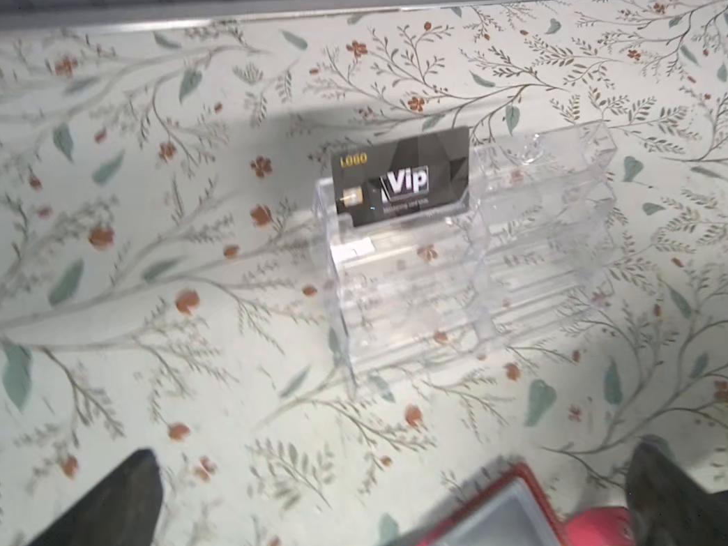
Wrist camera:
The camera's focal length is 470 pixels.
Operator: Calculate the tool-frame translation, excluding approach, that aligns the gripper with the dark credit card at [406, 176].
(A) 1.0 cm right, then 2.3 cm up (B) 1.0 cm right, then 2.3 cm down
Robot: B
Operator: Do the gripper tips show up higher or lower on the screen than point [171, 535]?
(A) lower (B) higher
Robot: B
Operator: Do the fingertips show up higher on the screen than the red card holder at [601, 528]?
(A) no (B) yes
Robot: B
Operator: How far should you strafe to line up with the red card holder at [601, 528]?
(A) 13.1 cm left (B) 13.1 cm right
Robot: B
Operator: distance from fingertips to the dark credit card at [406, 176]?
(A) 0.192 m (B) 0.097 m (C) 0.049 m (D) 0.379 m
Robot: A
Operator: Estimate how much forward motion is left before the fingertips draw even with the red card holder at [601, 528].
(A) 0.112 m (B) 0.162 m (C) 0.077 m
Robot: A
